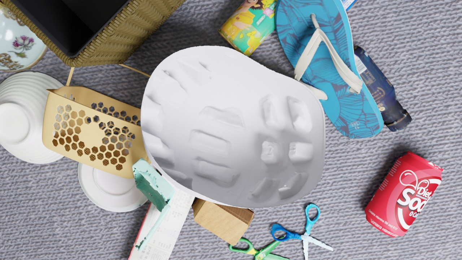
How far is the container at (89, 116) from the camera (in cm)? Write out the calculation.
Opposite edges: (47, 97), (149, 162)
Actual span ≈ 20.3 cm
Apparent span = √((149 − 47)² + (162 − 97)²) = 121 px
Focal length ≈ 330 px
Distance from the camera = focal length × actual span ÷ apparent span = 330 × 20.3 ÷ 121 = 55.4 cm
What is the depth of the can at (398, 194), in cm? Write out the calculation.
Opposite edges: (426, 160), (379, 230)
Actual span ≈ 14.9 cm
Apparent span = √((426 − 379)² + (230 − 160)²) = 84 px
Distance from the camera = focal length × actual span ÷ apparent span = 330 × 14.9 ÷ 84 = 58.5 cm
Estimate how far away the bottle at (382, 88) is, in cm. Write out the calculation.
Opposite edges: (354, 45), (402, 128)
Actual span ≈ 16.3 cm
Apparent span = √((402 − 354)² + (128 − 45)²) = 96 px
Distance from the camera = focal length × actual span ÷ apparent span = 330 × 16.3 ÷ 96 = 56.0 cm
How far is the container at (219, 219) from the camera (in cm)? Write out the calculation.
Opposite edges: (195, 198), (246, 230)
Actual span ≈ 11.0 cm
Apparent span = √((246 − 195)² + (230 − 198)²) = 60 px
Distance from the camera = focal length × actual span ÷ apparent span = 330 × 11.0 ÷ 60 = 60.5 cm
